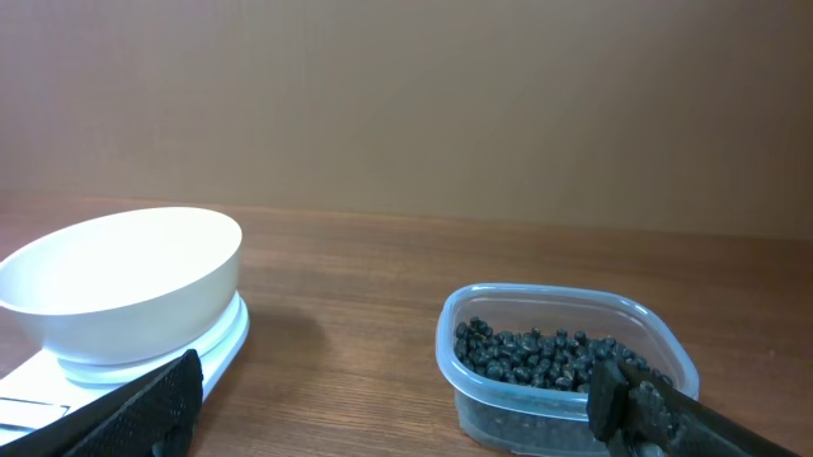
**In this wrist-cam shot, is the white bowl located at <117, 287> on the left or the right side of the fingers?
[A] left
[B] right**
A

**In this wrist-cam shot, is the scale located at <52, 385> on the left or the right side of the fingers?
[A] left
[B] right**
A

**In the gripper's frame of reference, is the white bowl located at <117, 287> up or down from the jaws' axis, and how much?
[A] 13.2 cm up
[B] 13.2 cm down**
B

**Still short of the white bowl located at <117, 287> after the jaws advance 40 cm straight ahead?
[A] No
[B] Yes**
A

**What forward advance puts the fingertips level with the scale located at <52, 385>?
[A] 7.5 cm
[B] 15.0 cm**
B

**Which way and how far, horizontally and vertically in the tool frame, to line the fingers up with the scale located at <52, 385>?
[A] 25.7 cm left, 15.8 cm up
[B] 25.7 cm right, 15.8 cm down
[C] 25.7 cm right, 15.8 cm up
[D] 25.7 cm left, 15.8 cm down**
D

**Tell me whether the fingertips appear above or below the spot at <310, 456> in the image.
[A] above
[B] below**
A

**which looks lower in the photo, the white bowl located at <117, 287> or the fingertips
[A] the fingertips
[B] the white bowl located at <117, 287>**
A

